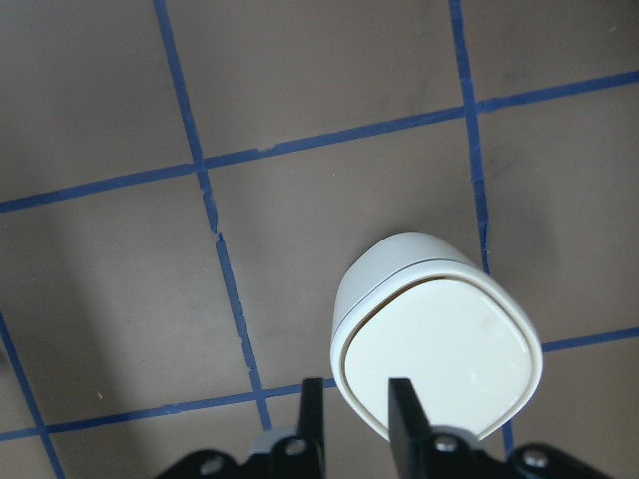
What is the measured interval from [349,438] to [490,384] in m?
0.22

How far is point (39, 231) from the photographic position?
43.2cm

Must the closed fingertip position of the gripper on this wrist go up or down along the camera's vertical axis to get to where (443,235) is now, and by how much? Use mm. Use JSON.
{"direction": "up", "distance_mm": 61}

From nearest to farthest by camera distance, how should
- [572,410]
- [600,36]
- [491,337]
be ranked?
[491,337]
[600,36]
[572,410]

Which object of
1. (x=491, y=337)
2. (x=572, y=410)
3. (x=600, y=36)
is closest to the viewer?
(x=491, y=337)

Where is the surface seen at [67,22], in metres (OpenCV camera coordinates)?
(-0.217, -0.180, 0.385)

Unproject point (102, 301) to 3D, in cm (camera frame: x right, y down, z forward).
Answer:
(-21.7, 6.4, 44.9)

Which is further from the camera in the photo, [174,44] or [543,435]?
[543,435]

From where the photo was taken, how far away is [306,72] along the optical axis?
0.39 meters

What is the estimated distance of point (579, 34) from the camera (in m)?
0.38

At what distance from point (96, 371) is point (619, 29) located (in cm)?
57.4

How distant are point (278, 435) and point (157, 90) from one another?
35.5cm

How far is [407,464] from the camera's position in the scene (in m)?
0.12

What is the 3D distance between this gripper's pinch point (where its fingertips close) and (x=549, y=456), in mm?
69

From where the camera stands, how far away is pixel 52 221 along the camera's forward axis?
429 mm

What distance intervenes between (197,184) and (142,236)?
7.4 centimetres

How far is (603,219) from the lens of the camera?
0.42 meters

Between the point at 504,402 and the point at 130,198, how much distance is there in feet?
1.16

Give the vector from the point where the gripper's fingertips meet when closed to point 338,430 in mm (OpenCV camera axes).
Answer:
(3, 140, 316)

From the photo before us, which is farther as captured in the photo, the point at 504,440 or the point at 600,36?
the point at 504,440

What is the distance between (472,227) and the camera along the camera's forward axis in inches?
16.60

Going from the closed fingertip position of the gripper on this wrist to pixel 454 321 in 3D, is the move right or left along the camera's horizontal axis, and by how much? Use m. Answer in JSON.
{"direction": "right", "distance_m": 0.073}

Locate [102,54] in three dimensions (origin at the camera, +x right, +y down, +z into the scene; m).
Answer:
(-0.190, -0.155, 0.391)

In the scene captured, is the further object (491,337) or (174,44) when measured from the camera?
(174,44)

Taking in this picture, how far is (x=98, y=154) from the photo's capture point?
0.41m

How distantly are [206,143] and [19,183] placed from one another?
7.03 inches

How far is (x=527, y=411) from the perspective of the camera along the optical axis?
1.525ft
